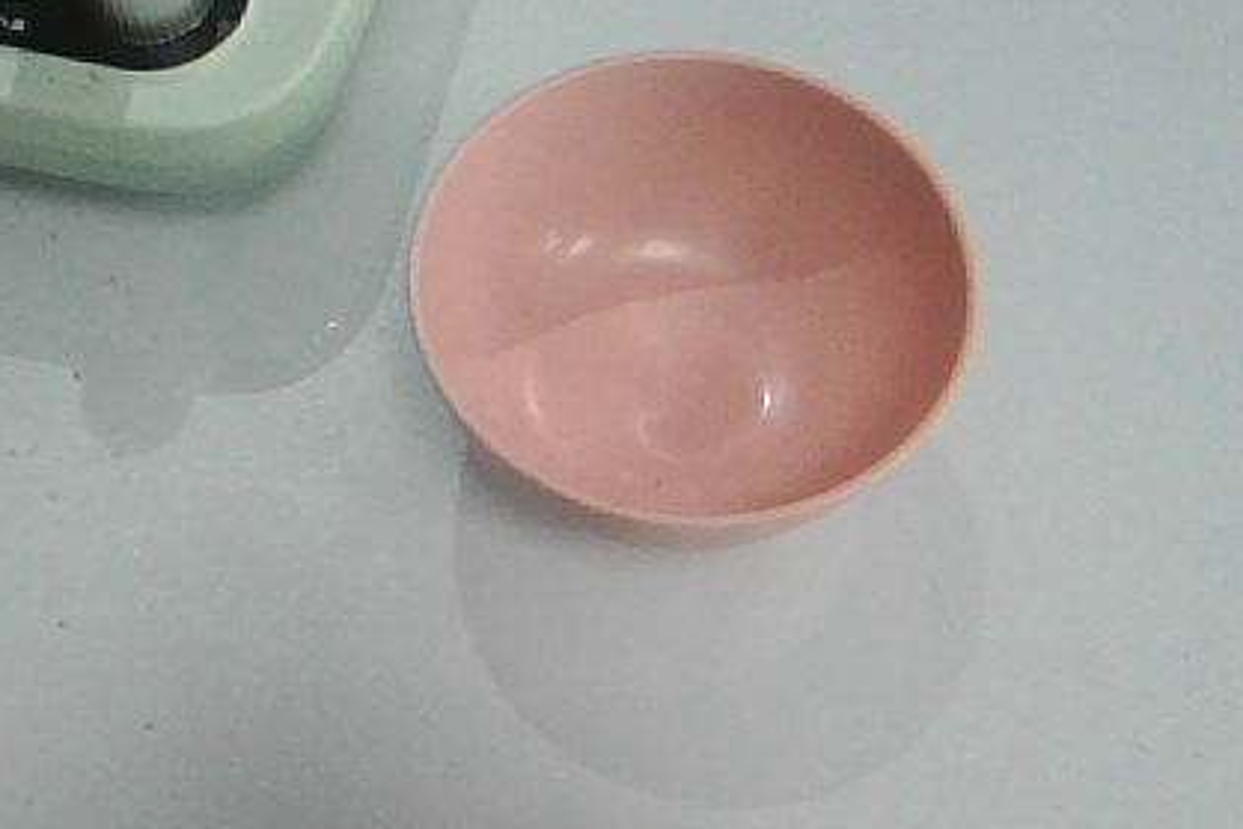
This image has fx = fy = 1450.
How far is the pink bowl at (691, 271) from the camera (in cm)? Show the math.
Real size ≈ 13.8 cm
Edge pixels: (447, 164), (935, 417)
Size in the image = sqrt((935 - 447)^2 + (417 - 164)^2) = 550 px
Depth = focal length * real size / size in the image = 1450 * 13.8 / 550 = 36.4 cm
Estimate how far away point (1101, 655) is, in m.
0.370
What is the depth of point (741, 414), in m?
0.386
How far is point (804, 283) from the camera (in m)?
0.386
